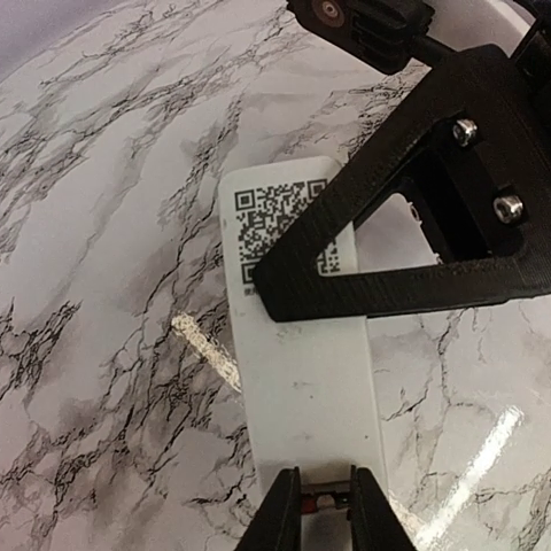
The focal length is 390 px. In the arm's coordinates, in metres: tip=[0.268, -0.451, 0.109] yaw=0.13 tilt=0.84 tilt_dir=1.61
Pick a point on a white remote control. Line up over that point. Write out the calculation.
White remote control: pixel (303, 379)
Where the gripper would land: (325, 484)
Error right in the image ≈ -0.006 m
Error up in the image ≈ 0.027 m
Image right, in the arm's axes = (cos(yaw), sin(yaw)) = (cos(0.13), sin(0.13)) = (0.992, 0.130)
Image up, in the arm's axes = (-sin(yaw), cos(yaw)) = (-0.130, 0.992)
Move = error right · image right + error up · image up = -0.006 · (0.992, 0.130) + 0.027 · (-0.130, 0.992) = (-0.009, 0.026) m
Target = tip + move = (0.268, -0.451) + (-0.009, 0.026) = (0.259, -0.425) m
Length of the move = √((-0.009)² + 0.026²) = 0.028 m
Lined up before moving (within 0.02 m)? 0.028 ≥ 0.02, so no
